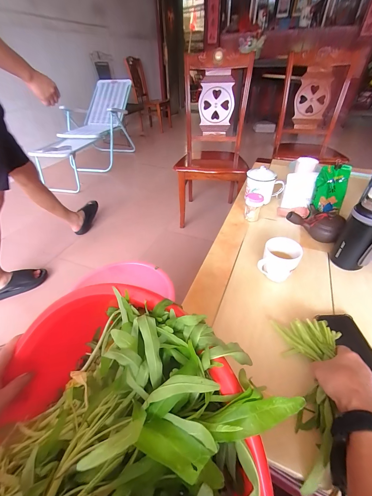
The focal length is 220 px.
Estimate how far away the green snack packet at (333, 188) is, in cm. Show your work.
Endpoints: (337, 164), (326, 212)
Physical span ≈ 15.7 cm
Apparent span = √((337 - 326)² + (212 - 164)²) = 49 px
Depth = focal length × physical span / apparent span = 220 × 15.7 / 49 = 70.5 cm
